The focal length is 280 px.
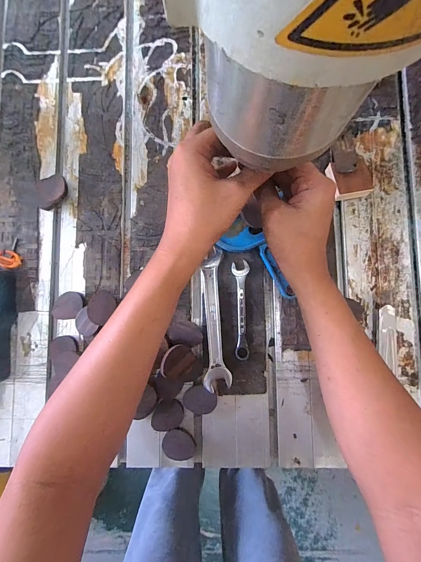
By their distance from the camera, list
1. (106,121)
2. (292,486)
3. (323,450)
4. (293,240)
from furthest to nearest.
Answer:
1. (292,486)
2. (106,121)
3. (323,450)
4. (293,240)

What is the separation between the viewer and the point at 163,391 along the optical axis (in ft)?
1.16

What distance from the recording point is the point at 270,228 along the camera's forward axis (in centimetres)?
26.1

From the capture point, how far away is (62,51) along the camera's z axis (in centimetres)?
42.1

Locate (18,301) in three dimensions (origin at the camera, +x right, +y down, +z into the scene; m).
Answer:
(-0.269, 0.028, 0.386)

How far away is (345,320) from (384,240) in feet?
0.63

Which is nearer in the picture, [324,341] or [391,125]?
[324,341]

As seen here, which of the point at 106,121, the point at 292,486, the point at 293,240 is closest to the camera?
the point at 293,240

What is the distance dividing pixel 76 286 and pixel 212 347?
0.686 feet

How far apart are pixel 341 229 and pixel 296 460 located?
319mm

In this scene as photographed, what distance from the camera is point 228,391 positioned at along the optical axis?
0.36 metres

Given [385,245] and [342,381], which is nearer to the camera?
[342,381]

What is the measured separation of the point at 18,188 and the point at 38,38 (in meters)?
0.24

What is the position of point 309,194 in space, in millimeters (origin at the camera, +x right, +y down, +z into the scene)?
(90, -78, 249)

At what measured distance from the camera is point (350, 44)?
90mm

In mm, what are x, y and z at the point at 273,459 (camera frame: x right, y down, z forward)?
(84, 239, 369)

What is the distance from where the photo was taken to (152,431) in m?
0.37

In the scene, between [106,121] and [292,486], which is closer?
[106,121]

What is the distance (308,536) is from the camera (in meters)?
1.04

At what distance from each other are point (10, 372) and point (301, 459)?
40.7 centimetres

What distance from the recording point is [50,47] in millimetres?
422

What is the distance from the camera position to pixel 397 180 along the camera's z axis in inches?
15.34

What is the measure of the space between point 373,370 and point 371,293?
0.15 meters
